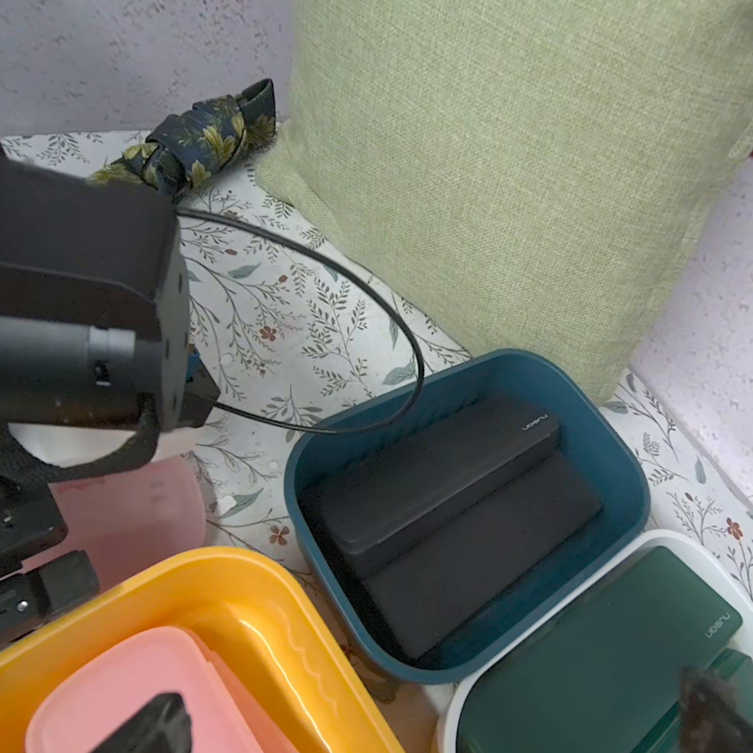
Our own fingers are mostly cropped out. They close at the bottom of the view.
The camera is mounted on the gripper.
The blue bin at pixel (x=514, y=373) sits 0.35 m from the gripper's fingertips.
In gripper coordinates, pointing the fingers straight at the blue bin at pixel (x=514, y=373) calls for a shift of 0.06 m to the right and 0.06 m down.
